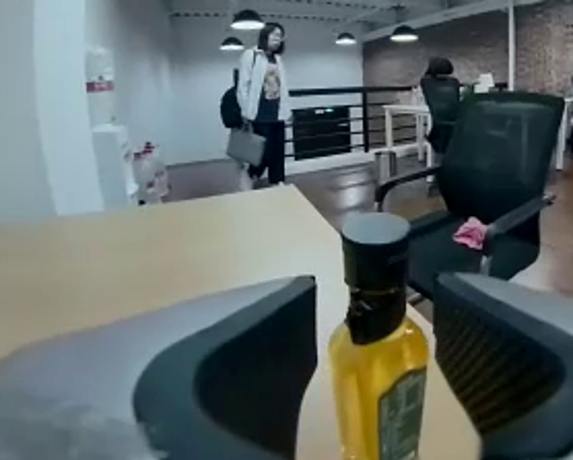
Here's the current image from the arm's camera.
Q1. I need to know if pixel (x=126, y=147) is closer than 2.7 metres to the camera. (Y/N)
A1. Y

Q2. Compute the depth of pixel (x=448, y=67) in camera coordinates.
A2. That's 2.29 metres.

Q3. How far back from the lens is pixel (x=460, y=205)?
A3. Close to 1.21 metres.

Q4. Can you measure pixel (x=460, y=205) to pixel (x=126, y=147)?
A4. The distance is about 1.86 metres.

